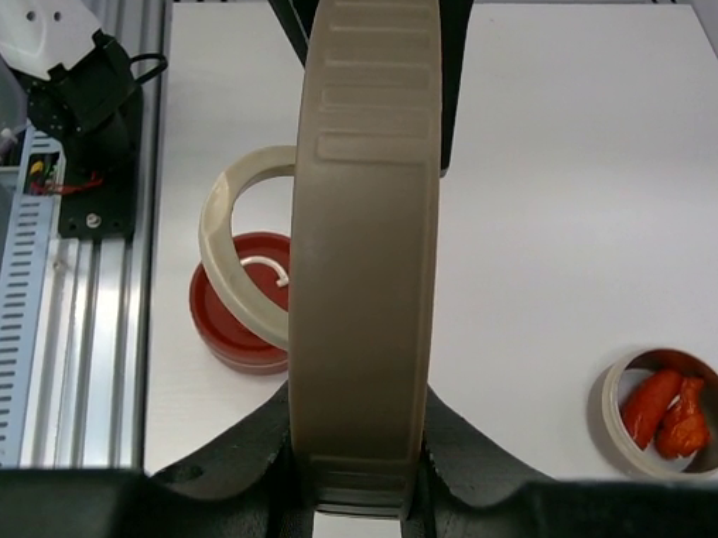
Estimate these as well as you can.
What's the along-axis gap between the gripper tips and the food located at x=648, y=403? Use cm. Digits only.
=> 15.6
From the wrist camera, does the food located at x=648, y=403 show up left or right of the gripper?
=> right
